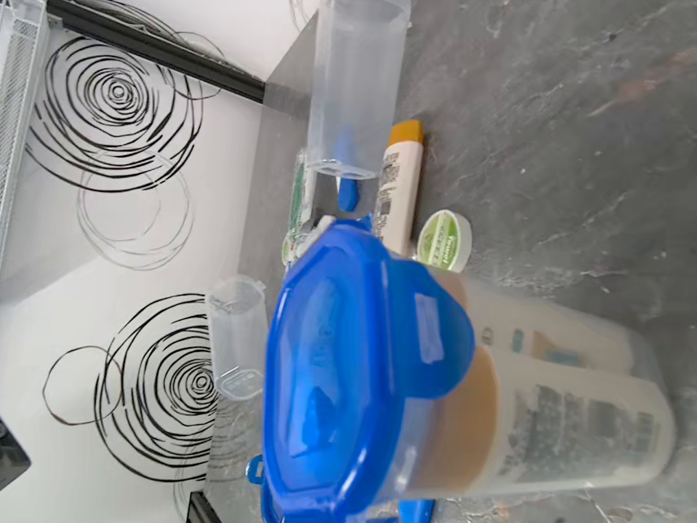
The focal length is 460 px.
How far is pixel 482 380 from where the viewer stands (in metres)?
0.127

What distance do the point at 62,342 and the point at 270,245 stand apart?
38.8 cm

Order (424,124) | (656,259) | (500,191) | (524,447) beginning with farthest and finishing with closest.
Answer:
(424,124)
(500,191)
(656,259)
(524,447)

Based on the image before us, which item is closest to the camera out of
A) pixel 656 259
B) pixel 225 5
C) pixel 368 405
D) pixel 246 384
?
pixel 368 405

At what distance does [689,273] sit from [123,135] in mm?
867

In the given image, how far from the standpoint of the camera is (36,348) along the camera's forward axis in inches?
28.71

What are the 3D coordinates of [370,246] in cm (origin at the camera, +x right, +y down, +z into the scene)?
(0.6, -0.4, 12.7)

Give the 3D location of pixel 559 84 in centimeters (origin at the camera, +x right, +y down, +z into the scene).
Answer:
(11.9, -9.3, 26.8)

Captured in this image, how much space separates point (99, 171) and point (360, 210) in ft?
1.880

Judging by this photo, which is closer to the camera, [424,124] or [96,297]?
[424,124]

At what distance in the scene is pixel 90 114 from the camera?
2.656ft

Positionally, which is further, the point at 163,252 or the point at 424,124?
the point at 163,252

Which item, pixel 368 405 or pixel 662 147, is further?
pixel 662 147

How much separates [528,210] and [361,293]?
0.598 feet

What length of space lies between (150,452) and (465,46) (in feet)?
2.524

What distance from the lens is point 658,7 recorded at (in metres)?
0.225

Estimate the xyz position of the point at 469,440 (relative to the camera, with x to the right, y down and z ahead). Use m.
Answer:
(0.033, 0.045, 0.123)

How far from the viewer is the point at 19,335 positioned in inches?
28.36

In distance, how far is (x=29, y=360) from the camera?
0.723m

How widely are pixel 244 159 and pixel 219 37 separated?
203 mm

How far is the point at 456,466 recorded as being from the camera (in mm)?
122

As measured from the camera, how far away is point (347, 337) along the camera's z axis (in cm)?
12.2

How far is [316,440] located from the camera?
125 mm
